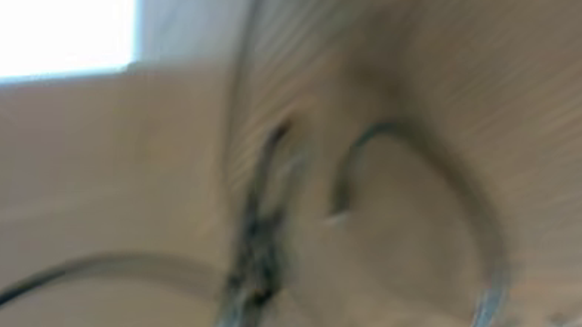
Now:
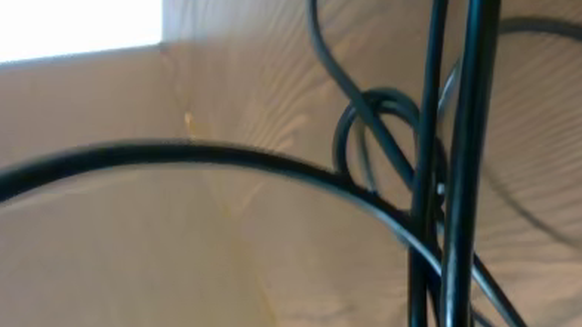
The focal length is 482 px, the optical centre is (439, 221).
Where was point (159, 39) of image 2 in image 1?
[129, 61]
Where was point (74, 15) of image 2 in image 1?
[43, 44]
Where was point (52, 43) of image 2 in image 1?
[20, 69]
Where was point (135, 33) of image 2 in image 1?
[103, 60]
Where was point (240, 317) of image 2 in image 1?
out of view
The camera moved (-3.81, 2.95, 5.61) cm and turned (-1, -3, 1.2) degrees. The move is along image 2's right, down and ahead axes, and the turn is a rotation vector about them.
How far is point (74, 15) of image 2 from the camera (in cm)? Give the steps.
Same point in image 1: (43, 44)
Lens distortion: small
Without the rotation = (43, 44) rotated by (1, 3, -1.2) degrees = (78, 50)
Shift in y = 50 - 15 = 35 px
Pixels from centre = 50 - 221 = -171 px
Depth = (focal length * move down - pixels from centre * move ahead) / shift = (482 * 2.95 - (-171) * 5.61) / 35 = (1421.9 - (-959.31)) / 35 = 2381.21 / 35 = 68.0 cm
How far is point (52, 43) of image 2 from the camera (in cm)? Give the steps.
Same point in image 1: (20, 69)
Lens distortion: too large to triangulate
Depth by eye ~ 71.2 cm
